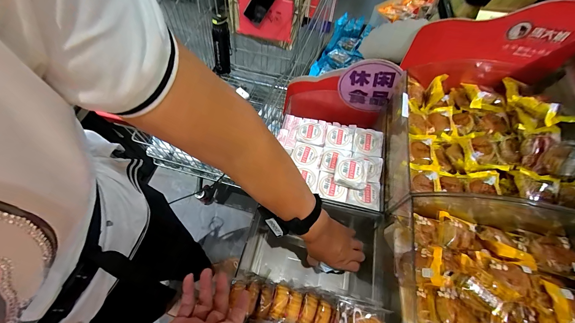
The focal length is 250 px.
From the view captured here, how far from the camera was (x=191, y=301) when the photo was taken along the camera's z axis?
0.352 meters

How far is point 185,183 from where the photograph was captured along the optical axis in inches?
50.73

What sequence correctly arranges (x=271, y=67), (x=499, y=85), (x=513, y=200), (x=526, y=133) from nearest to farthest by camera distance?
1. (x=513, y=200)
2. (x=526, y=133)
3. (x=499, y=85)
4. (x=271, y=67)

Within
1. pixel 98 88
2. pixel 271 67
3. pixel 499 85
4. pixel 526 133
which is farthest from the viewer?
pixel 271 67

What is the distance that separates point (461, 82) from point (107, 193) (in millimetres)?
670

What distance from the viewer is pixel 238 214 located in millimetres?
1273

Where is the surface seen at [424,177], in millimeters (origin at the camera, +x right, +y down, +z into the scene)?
(230, 27, 416)

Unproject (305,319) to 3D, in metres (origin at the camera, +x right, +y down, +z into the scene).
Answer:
(0.029, 0.256, 0.401)

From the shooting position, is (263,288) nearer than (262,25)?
Yes

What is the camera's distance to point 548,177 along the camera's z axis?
0.379 m

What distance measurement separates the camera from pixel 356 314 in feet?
1.118

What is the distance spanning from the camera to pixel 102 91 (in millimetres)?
171

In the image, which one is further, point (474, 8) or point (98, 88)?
point (474, 8)

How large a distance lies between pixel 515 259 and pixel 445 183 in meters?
0.138

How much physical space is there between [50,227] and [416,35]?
589 millimetres

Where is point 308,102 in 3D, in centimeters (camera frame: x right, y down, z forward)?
(6.1, -17.3, 71.9)

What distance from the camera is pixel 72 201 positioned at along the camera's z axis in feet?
0.659

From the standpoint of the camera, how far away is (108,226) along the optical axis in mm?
333

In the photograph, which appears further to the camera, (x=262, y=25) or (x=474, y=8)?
(x=262, y=25)

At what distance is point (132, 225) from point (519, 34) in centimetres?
70.0

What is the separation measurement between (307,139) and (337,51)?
1.208 ft

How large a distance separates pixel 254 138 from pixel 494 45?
0.466 metres

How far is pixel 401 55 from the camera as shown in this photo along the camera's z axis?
0.524m
